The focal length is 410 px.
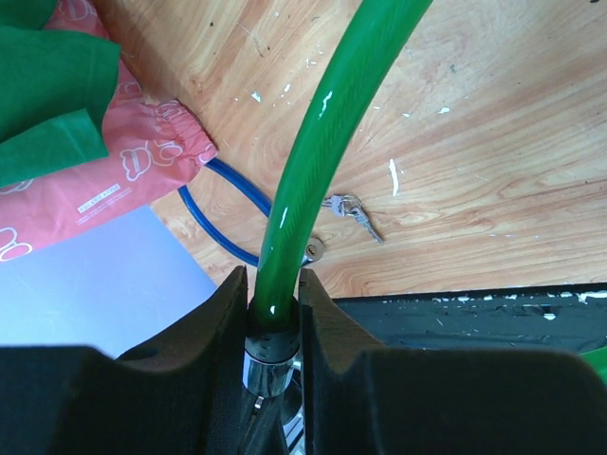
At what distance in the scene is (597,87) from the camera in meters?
0.184

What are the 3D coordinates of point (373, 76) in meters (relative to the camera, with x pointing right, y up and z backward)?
(0.015, 0.034, -0.090)

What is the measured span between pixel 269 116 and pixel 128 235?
0.528 meters

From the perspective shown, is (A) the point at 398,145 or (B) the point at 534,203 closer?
(B) the point at 534,203

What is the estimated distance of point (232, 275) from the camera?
131 mm

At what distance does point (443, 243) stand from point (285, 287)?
8.64 inches

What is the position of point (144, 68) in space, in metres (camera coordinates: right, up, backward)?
(-0.173, 0.173, -0.436)

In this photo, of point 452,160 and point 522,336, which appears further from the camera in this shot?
point 522,336

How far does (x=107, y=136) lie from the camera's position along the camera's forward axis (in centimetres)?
38.4

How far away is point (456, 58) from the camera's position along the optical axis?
216 millimetres

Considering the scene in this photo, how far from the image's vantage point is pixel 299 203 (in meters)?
0.107

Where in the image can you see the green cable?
[321,143]

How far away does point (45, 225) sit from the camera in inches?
14.14

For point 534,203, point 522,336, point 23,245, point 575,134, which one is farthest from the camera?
point 23,245

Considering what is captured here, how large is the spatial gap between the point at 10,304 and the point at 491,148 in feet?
2.462

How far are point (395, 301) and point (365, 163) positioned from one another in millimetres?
164

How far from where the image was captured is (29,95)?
312 millimetres

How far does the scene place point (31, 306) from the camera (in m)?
0.674
